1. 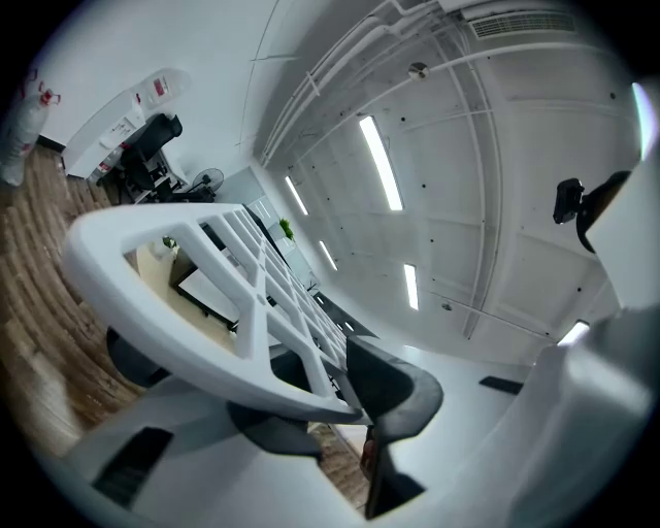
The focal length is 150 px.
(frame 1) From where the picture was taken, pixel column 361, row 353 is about 8 centimeters away.
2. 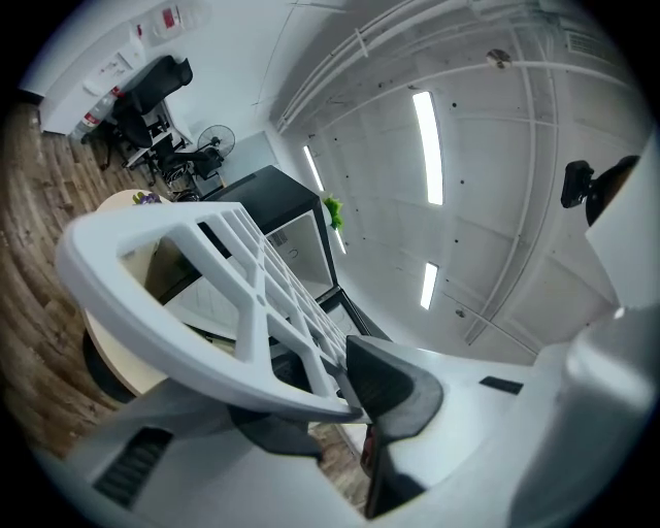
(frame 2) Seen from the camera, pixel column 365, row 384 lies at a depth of 8 centimeters.
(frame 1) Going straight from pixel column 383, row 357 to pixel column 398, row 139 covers 287 centimeters.
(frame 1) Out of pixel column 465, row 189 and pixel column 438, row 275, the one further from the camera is pixel column 438, row 275.
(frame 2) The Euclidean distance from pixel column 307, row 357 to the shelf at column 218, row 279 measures 6 centimeters.
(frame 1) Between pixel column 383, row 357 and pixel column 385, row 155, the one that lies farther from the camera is pixel column 385, row 155.
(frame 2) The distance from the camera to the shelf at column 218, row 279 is 5 centimeters.
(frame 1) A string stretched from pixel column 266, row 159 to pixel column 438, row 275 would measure 516 centimeters.
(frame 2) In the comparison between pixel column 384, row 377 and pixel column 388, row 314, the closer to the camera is pixel column 384, row 377.
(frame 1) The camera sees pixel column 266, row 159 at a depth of 360 centimeters.
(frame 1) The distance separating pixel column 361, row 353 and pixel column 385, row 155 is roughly 198 centimeters.
